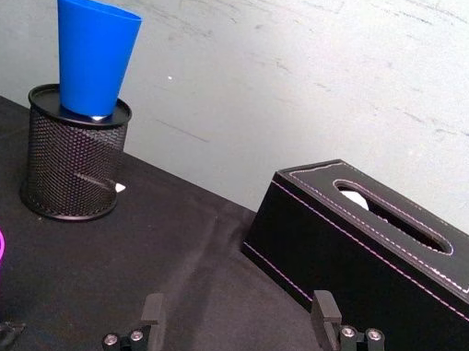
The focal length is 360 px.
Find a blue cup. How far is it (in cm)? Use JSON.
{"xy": [97, 30], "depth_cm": 25.8}
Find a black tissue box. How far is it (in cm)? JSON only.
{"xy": [404, 274], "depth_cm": 25.8}
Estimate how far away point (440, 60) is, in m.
0.541
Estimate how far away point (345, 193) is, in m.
0.336
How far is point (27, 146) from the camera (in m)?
0.412
